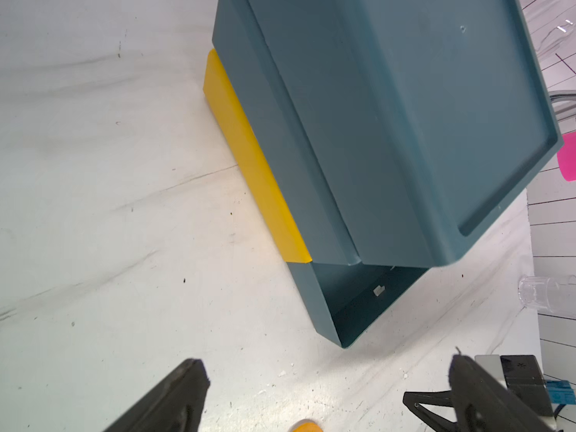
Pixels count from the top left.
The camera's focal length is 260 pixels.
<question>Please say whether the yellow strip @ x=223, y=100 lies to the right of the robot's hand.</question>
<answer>no</answer>
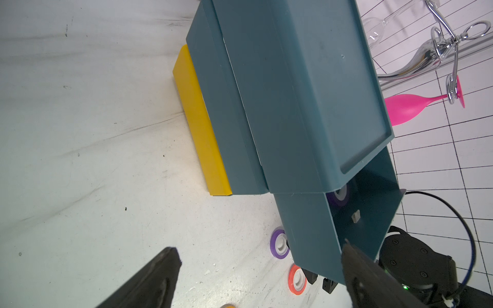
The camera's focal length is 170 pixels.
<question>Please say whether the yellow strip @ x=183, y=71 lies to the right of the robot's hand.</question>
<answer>no</answer>
